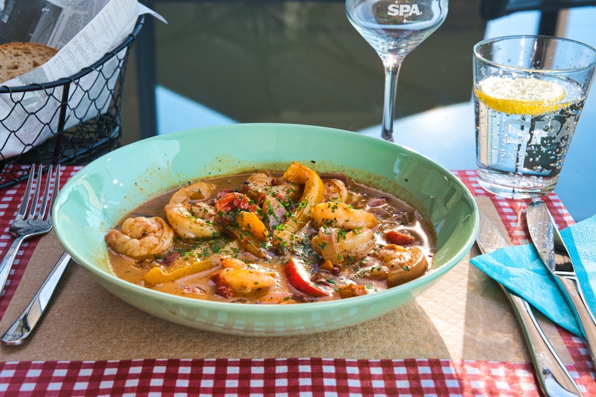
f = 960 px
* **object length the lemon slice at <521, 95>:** 63 millimeters
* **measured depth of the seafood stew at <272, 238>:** 580 millimeters
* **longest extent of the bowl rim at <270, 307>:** 209 millimeters
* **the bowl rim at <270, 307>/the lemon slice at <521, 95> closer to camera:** the bowl rim
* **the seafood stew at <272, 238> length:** 196 millimeters
